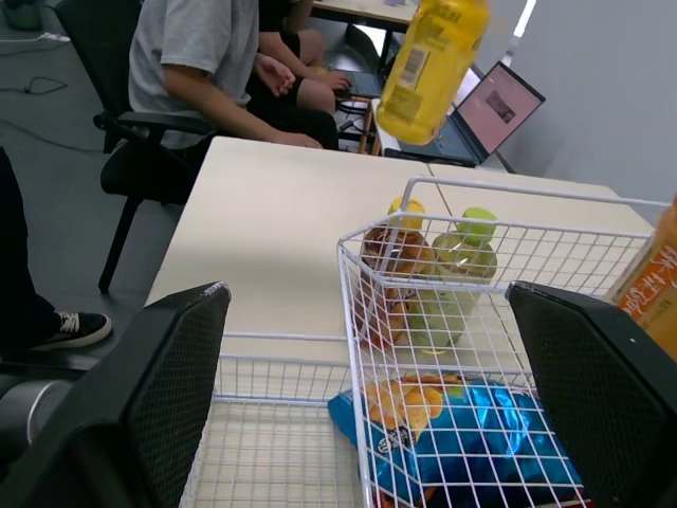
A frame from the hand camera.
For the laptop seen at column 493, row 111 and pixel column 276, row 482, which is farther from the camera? The laptop seen at column 493, row 111
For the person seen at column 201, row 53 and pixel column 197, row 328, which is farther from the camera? The person seen at column 201, row 53
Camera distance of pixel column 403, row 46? 38 centimetres
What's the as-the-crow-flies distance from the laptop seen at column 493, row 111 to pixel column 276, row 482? 108 centimetres
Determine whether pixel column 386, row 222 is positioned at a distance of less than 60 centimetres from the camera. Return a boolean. True
